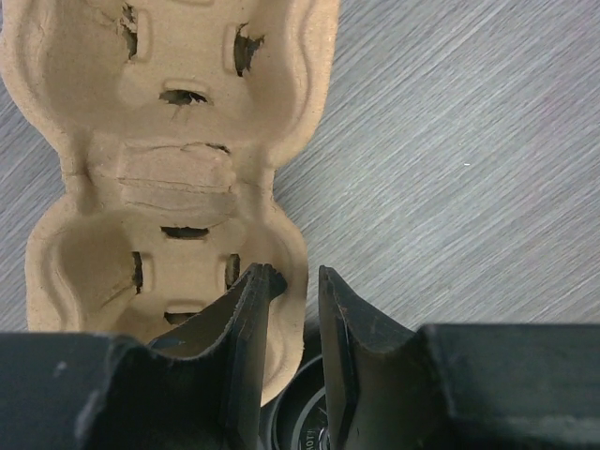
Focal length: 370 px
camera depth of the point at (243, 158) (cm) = 12.7
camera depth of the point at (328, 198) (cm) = 20.3
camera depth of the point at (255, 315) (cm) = 10.0
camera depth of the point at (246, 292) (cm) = 10.9
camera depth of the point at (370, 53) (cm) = 18.5
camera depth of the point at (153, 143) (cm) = 12.6
